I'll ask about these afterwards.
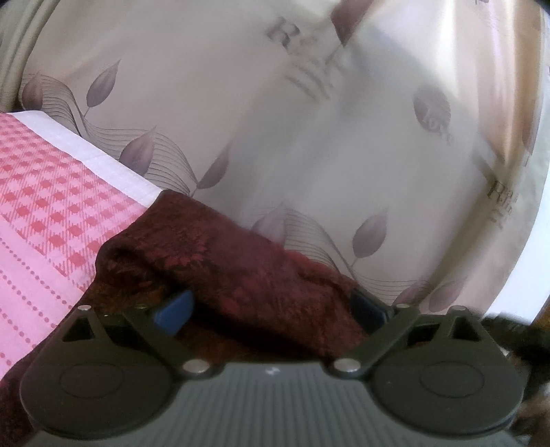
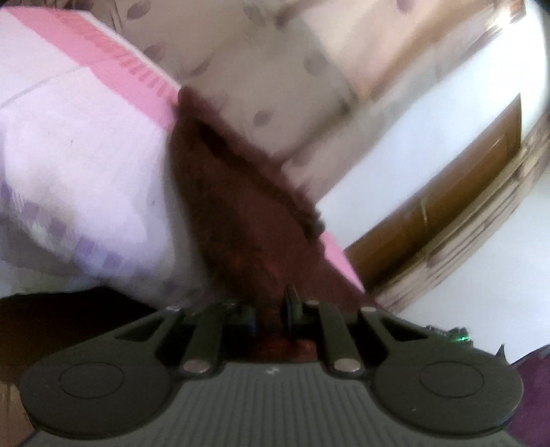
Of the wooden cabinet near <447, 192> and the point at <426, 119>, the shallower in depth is the point at <426, 119>.
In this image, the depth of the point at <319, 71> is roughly 671 mm.
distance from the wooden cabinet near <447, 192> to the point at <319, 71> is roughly 1092 mm
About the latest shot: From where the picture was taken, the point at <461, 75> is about 769 mm away.
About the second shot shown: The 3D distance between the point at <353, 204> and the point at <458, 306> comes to 1375 mm.
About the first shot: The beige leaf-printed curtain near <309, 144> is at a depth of 343 mm.
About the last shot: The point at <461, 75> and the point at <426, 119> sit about 314 mm from each other.
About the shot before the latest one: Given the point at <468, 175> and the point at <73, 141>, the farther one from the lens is the point at <468, 175>.
